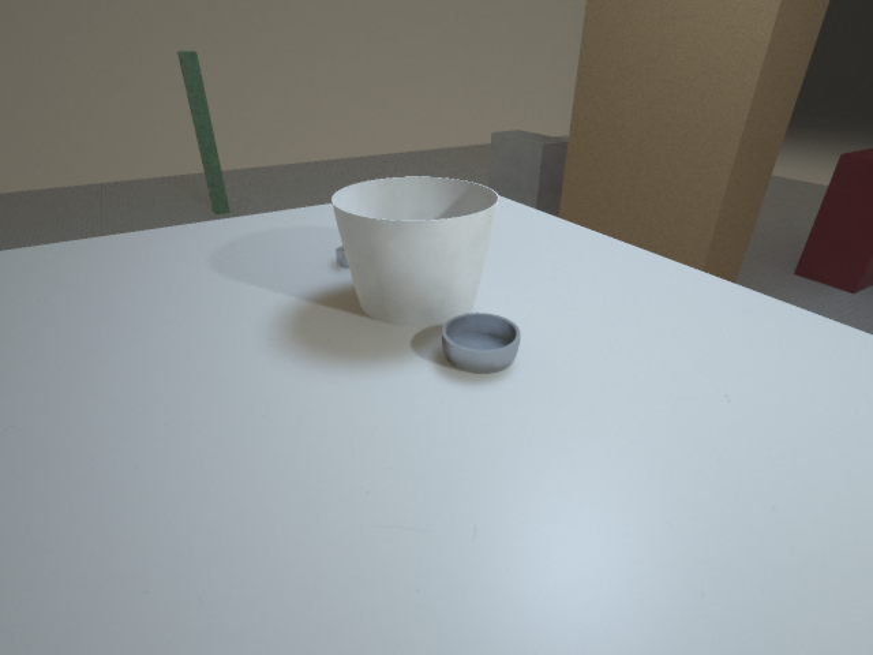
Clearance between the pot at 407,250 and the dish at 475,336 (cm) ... 2.3
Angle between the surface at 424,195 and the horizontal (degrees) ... 82
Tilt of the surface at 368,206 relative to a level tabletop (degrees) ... 82
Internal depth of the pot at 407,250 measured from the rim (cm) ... 9.8
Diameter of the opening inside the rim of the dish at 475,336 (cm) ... 5.7
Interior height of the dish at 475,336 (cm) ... 1.6
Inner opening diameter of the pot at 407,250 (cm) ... 14.8
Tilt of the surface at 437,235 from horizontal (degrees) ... 83
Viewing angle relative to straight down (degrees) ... 60
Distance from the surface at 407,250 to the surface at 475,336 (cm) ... 9.3
